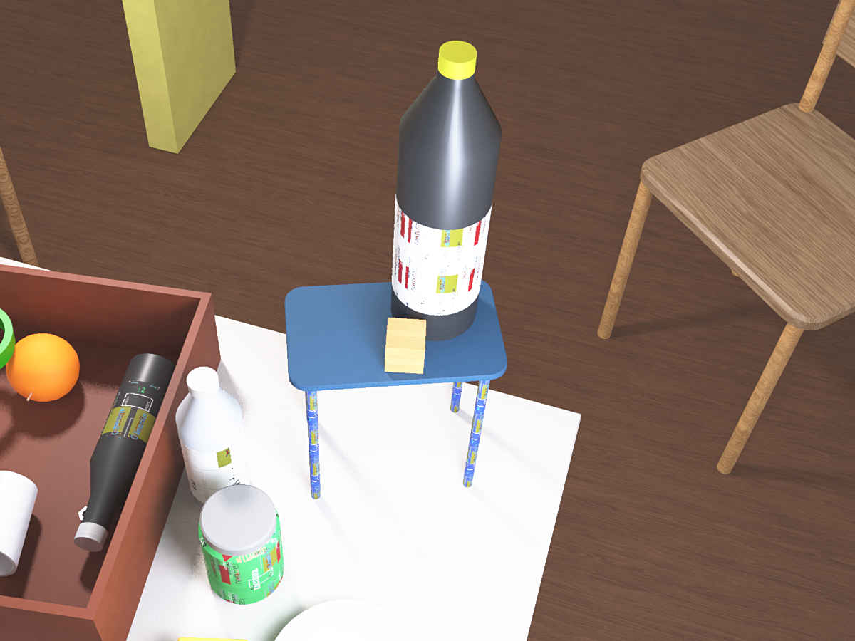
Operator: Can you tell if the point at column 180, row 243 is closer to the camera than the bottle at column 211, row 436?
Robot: no
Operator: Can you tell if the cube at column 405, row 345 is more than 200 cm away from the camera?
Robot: no
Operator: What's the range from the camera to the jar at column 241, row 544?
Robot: 99.7 cm
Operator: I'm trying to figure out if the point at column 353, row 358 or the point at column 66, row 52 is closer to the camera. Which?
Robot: the point at column 353, row 358
